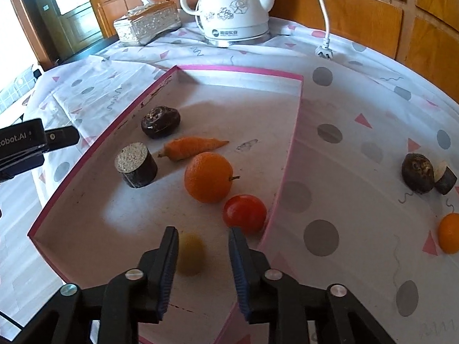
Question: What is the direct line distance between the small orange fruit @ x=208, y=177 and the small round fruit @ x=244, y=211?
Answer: 35 millimetres

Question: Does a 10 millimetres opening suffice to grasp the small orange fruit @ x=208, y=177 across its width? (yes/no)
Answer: no

